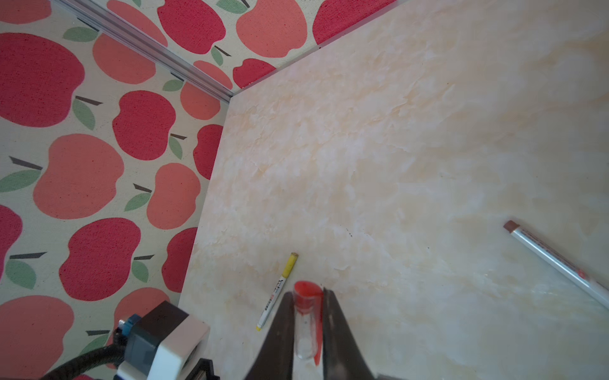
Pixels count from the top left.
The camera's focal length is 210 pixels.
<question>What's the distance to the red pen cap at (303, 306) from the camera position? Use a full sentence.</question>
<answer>Seen from the camera, the red pen cap at (303, 306) lies at a depth of 92 mm.</answer>
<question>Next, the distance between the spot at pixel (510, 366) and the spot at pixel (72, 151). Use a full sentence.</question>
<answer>As the crow flies, the spot at pixel (510, 366) to the spot at pixel (72, 151) is 810 mm.</answer>
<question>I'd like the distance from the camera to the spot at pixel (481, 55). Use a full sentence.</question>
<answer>From the viewpoint of this photo, the spot at pixel (481, 55) is 254 mm away.</answer>
